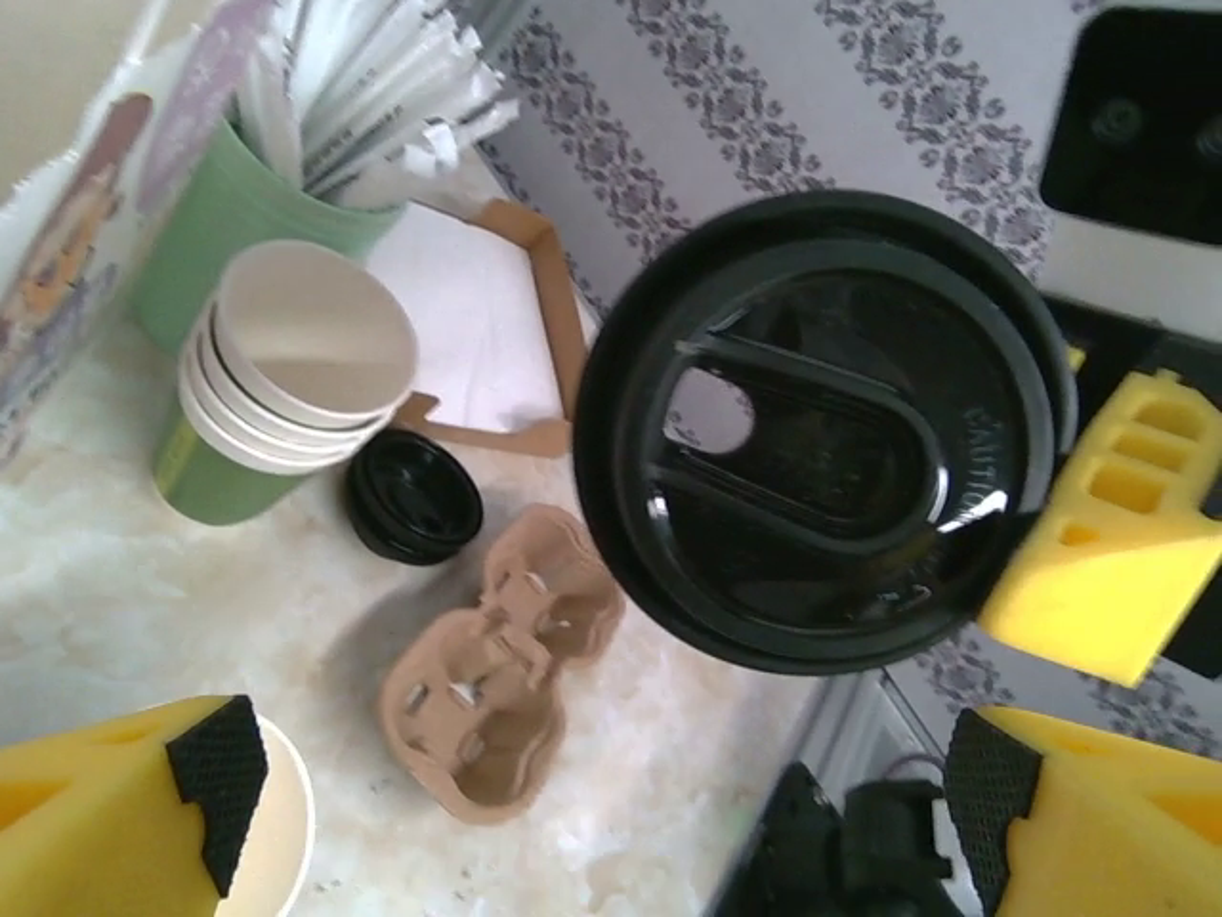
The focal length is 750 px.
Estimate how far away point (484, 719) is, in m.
0.46
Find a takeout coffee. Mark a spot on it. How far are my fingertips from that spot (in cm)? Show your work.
Where the fingertips would meet: at (604, 739), depth ≈ 9.4 cm
Takeout coffee: at (829, 430), depth ≈ 12.7 cm
Forward = object depth - fingertip depth = 12.7 - 9.4 = 3.3 cm
Right of the fingertips ≈ 3.8 cm
Down from the fingertips ≈ -4.0 cm
Straight-line distance = √(forward² + right² + down²) = √(3.3² + 3.8² + (-4.0)²) = 6.4 cm
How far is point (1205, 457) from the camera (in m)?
0.13
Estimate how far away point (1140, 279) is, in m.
0.17
